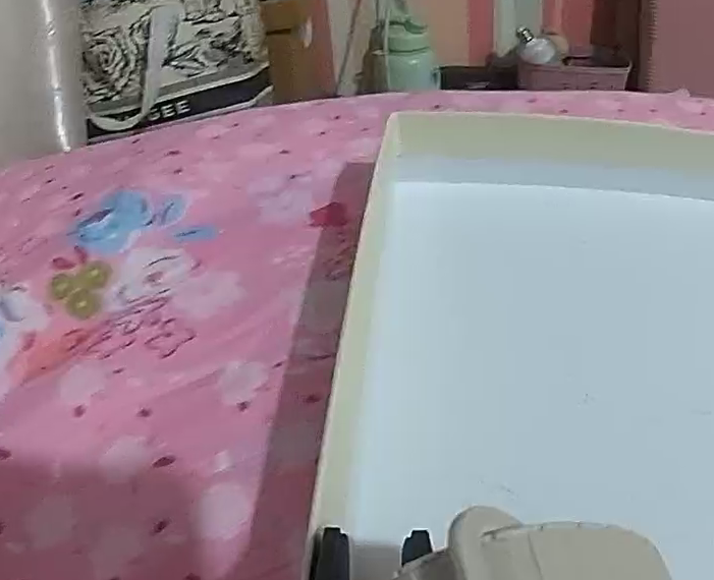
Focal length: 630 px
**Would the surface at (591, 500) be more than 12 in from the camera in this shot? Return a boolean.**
False

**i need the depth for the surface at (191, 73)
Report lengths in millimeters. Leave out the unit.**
637

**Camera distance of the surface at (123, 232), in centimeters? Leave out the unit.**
24

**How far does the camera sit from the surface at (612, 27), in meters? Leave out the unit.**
1.00

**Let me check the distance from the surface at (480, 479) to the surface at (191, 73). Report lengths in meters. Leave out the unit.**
0.60

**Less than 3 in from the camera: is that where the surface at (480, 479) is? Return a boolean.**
False

